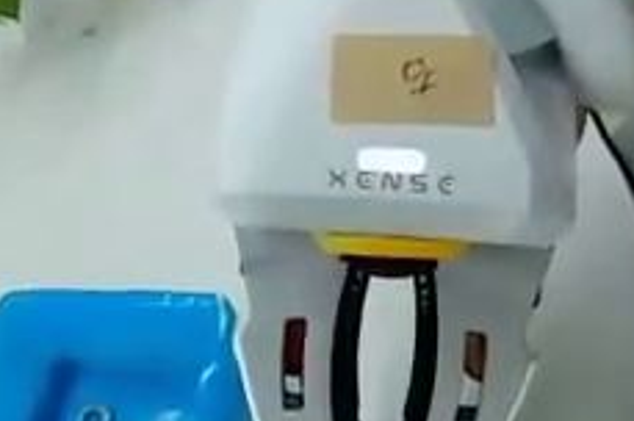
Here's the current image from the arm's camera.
> The tan label — depth, in inches? Round it.
3
> What's the physical length of the tan label, in inches? Round it.
1
